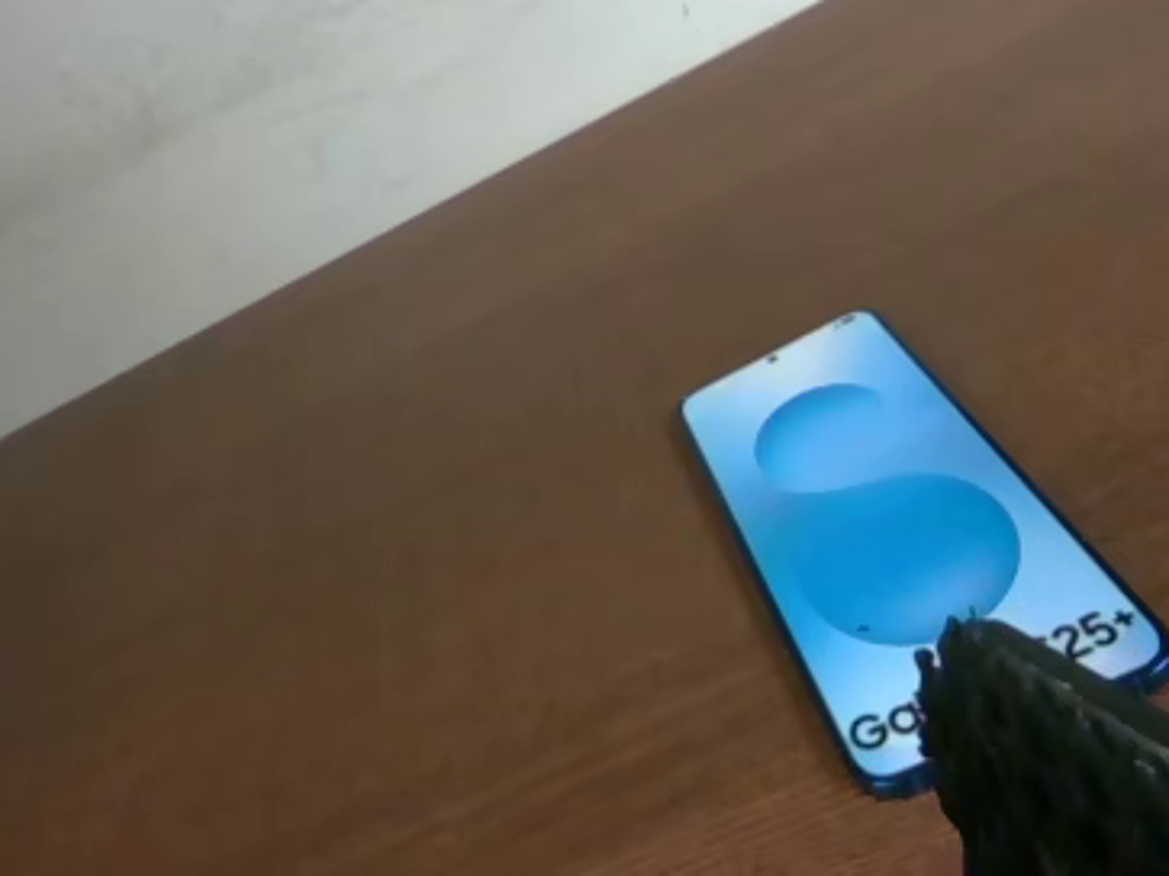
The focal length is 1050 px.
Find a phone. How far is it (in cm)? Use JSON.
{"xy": [903, 536], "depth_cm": 28.0}
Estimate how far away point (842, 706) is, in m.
0.25
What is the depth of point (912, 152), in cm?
43.5
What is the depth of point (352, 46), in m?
0.59
